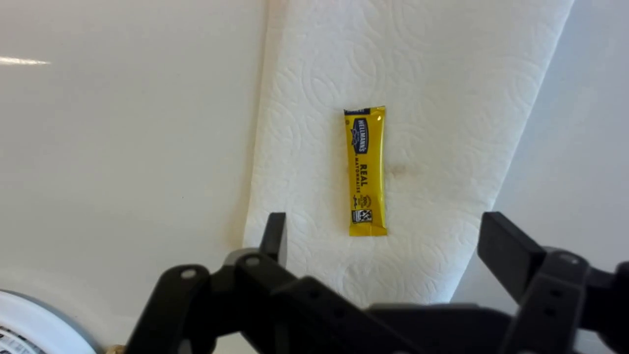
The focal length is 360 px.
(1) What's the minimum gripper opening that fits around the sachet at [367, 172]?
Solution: 0.025 m
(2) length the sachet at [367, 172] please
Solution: 0.099 m
